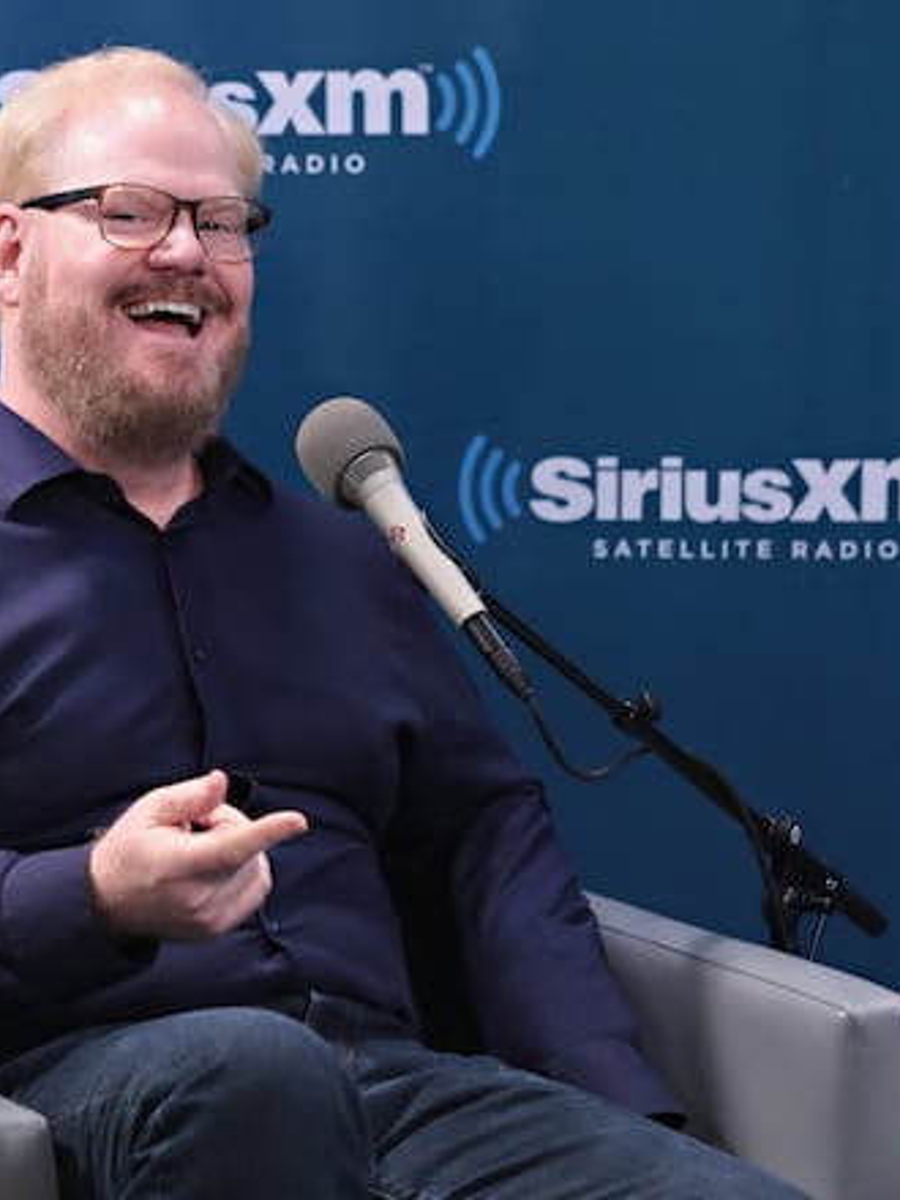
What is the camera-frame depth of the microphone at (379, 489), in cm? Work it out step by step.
Edge pixels: (294, 439), (528, 683)
True size parallel to the image plane ≈ 35.3 cm
Size in pixels = √((528 - 294)² + (683 - 439)²) = 338 px
Focal length ≈ 4520 px
Depth = focal length · true size / size in pixels = 4520 · 35.3 / 338 = 472.1 cm
